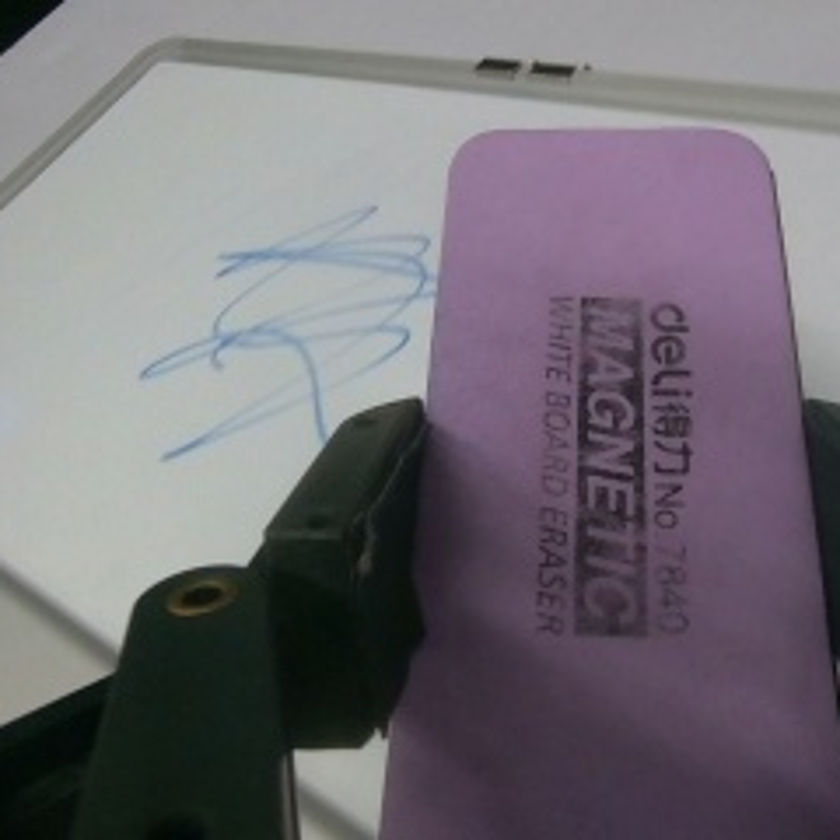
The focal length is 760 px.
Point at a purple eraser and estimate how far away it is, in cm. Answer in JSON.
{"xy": [621, 708], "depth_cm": 7.9}
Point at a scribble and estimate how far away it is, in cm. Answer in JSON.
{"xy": [330, 285], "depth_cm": 26.3}
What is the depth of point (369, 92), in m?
0.319
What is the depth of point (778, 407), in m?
0.090
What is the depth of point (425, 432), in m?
0.093
